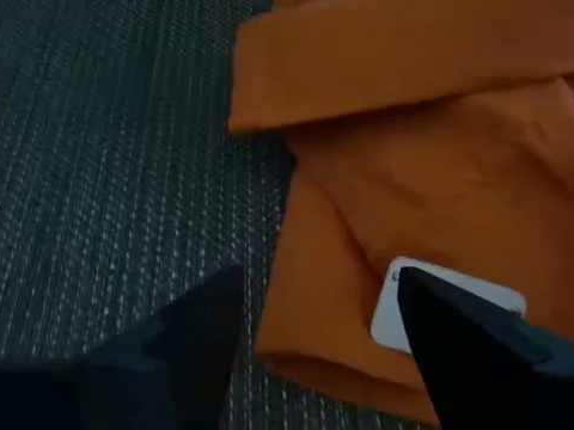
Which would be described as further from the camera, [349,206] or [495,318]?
[349,206]

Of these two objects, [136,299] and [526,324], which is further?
[136,299]

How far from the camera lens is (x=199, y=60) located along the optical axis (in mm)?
252

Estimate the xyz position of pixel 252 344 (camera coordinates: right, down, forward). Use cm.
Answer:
(-1.5, 5.6, 16.9)

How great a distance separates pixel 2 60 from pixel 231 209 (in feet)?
0.645

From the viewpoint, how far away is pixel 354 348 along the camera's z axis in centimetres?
15.7

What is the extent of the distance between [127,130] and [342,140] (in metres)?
0.124

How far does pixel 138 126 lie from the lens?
0.226m

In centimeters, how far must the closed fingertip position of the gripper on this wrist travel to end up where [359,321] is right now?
6.4

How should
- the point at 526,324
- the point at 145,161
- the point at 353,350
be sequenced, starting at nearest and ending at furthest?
the point at 526,324, the point at 353,350, the point at 145,161

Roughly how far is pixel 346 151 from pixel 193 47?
0.135 m

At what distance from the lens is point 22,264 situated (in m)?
0.186

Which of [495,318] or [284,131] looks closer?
[495,318]

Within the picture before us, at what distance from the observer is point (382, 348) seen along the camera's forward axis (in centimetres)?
15.8

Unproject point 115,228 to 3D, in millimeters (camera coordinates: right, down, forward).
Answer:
(-87, 7, 195)

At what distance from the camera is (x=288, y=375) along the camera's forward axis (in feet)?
0.530

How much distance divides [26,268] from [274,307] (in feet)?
0.403

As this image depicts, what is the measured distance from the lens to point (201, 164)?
0.700ft

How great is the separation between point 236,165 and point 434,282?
0.143 meters

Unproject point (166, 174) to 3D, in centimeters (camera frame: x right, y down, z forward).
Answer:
(-6.5, -2.2, 21.0)

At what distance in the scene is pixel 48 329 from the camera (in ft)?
0.562

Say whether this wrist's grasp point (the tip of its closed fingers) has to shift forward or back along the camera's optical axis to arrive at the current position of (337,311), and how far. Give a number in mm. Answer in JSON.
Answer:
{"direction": "forward", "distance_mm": 56}

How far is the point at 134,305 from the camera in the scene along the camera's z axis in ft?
0.580

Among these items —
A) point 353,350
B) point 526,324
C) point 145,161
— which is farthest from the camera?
point 145,161

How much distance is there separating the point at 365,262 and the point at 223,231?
0.071 meters

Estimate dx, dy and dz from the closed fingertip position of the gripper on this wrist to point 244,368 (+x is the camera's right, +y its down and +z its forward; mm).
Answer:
(-27, 46, 54)

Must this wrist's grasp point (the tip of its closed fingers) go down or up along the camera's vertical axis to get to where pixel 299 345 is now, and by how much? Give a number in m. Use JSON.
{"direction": "down", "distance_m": 0.034}
